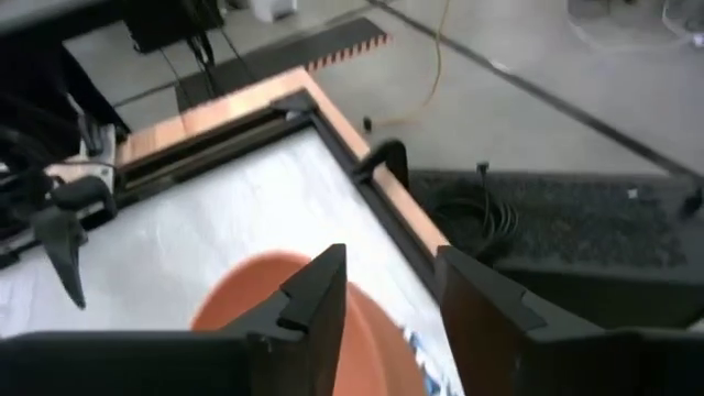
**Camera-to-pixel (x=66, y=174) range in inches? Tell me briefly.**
It's 18.5 inches away.

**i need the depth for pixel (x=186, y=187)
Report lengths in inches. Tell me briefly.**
It's about 19.1 inches away.

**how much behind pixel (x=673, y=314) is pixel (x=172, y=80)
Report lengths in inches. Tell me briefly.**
Just about 64.9 inches.

